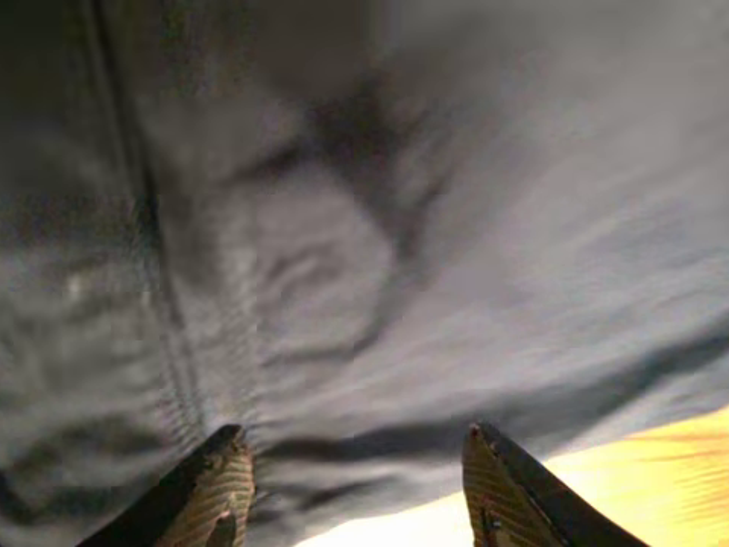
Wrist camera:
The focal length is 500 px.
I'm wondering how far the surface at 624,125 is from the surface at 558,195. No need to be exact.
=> It comes to 3 cm.
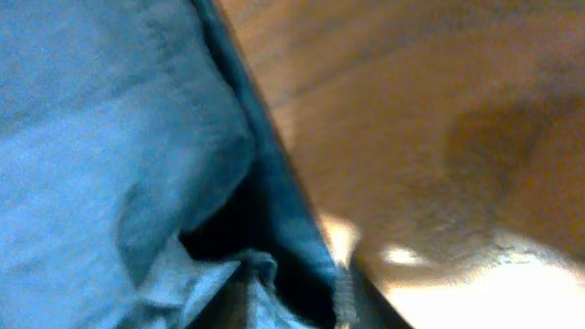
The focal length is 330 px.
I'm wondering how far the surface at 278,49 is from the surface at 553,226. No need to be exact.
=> It comes to 7 cm.
